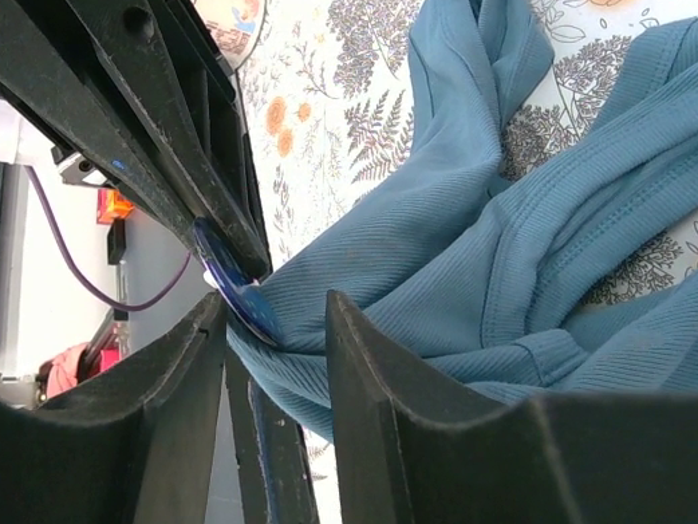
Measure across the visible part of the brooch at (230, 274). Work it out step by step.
Real size ≈ 4.5 cm
Edges: (195, 220), (277, 347)
Apparent size = √((277 − 195)² + (347 − 220)²) = 151 px
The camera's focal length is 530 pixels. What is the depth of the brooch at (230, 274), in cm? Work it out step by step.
Distance = focal length × real size ÷ apparent size = 530 × 4.5 ÷ 151 = 15.8 cm
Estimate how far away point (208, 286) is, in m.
0.652
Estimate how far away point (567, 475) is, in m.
0.031
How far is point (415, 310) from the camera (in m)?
0.196
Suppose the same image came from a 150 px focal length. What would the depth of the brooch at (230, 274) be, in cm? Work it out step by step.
Distance = focal length × real size ÷ apparent size = 150 × 4.5 ÷ 151 = 4.5 cm
